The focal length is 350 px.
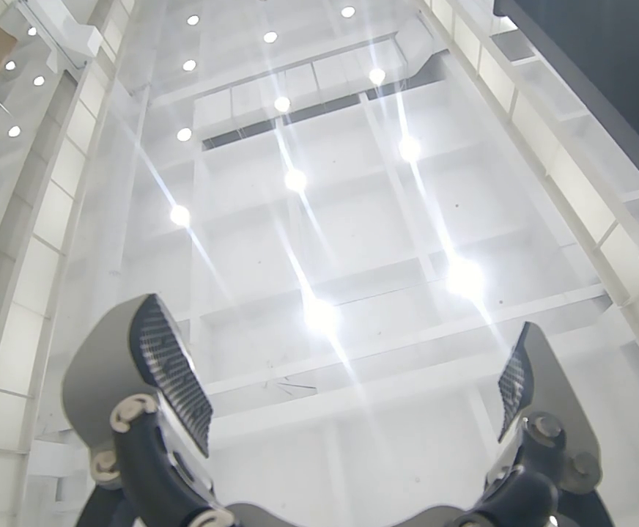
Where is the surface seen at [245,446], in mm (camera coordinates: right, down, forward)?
(-1305, 3193, 5858)

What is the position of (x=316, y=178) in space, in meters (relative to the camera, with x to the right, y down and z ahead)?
(-0.044, -1.860, 7.962)

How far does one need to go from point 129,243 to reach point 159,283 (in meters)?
1.316

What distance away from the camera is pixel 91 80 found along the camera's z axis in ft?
30.351

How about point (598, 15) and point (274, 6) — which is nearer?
point (598, 15)

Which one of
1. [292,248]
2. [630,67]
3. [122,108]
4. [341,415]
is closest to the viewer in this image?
[630,67]

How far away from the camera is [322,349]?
255.45 inches

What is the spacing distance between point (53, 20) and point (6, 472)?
9.963 metres

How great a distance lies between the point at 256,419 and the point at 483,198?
6.088 meters

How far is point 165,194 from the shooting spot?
849.4 cm

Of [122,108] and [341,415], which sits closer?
[341,415]

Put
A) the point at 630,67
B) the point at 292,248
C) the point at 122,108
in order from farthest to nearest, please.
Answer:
the point at 122,108
the point at 292,248
the point at 630,67

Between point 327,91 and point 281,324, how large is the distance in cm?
578.0

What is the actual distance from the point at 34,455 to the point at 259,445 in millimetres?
4266

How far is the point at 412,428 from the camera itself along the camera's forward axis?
5.515 metres

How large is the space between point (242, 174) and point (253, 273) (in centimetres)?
255.9

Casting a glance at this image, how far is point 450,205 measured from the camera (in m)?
7.021

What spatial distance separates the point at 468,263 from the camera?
6.538 metres

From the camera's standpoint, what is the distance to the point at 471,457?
16.899ft

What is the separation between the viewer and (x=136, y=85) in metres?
9.920

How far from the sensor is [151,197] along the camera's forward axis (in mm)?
8534

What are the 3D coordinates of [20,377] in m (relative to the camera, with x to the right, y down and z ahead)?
(-5.575, 2.092, 6.338)
